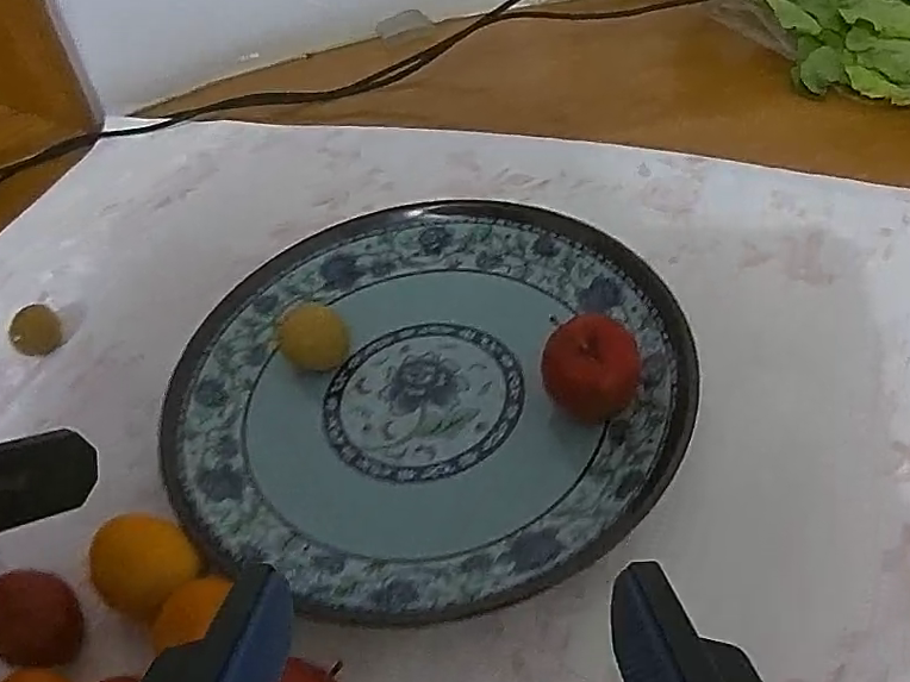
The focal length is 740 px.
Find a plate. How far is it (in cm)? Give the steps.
Location: (410, 485)
Edges: (162, 468), (696, 356)
Size in pixels = sqrt((696 - 162)**2 + (468 - 356)**2) = 546 px
Physical size ~ 17.2 cm
Distance from the camera = focal length * physical size / size in pixels = 740 * 17.2 / 546 = 23.3 cm
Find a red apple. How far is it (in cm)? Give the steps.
Location: (588, 367)
Edges: (556, 330), (629, 403)
Size in pixels = sqrt((629 - 556)**2 + (403 - 330)**2) = 103 px
Physical size ~ 3.0 cm
Distance from the camera = focal length * physical size / size in pixels = 740 * 3.0 / 103 = 21.6 cm
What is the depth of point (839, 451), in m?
0.207
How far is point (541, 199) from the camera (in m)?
0.319
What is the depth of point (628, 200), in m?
0.307
